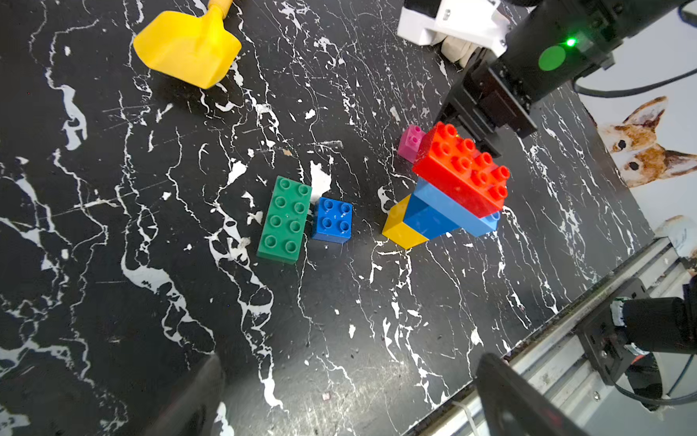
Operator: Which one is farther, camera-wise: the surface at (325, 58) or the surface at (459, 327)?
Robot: Of the surface at (325, 58) and the surface at (459, 327), the more remote from the camera is the surface at (325, 58).
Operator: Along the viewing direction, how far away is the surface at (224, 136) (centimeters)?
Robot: In camera coordinates, the surface at (224, 136) has a depth of 23.6 centimetres.
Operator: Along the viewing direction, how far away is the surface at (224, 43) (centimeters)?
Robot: From where the picture was taken, the surface at (224, 43) is about 25.3 centimetres away.
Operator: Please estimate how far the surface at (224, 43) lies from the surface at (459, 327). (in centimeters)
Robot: A straight line from the surface at (224, 43) to the surface at (459, 327) would be 35.1 centimetres long.
